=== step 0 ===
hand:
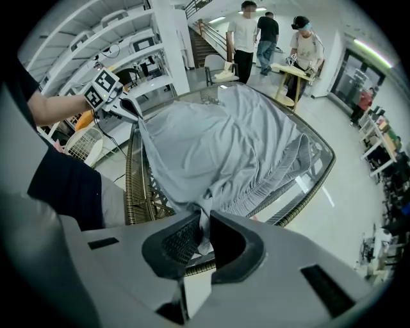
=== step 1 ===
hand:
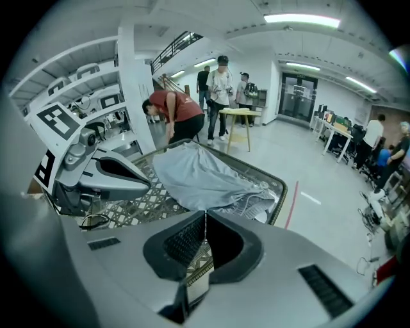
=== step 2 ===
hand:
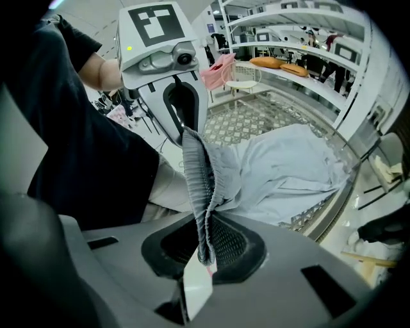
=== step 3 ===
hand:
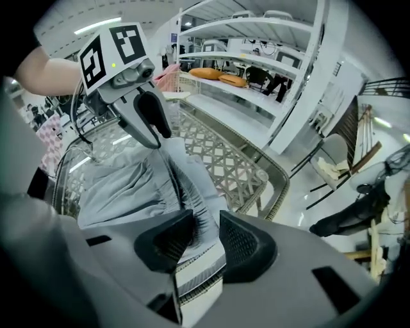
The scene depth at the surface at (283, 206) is 81.9 centimetres.
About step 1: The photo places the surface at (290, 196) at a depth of 88.2 centimetres.
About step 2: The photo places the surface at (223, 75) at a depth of 141.7 centimetres.
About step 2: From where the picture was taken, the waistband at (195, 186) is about 10.0 centimetres away.
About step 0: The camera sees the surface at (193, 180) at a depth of 19.8 centimetres.
